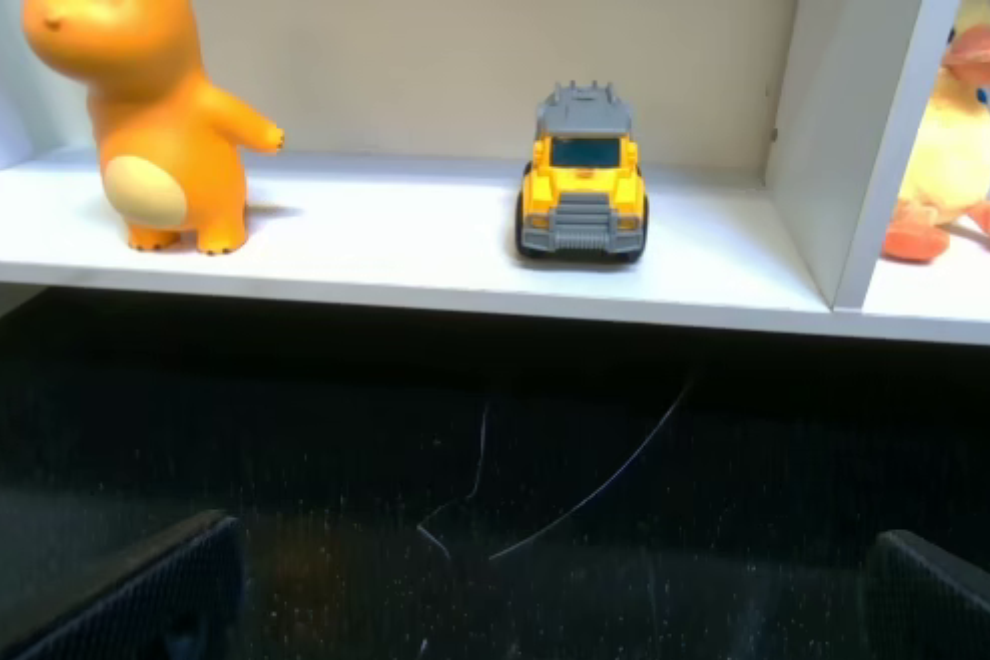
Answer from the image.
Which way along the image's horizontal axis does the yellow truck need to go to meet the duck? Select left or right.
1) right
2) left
1
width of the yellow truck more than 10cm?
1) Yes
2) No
2
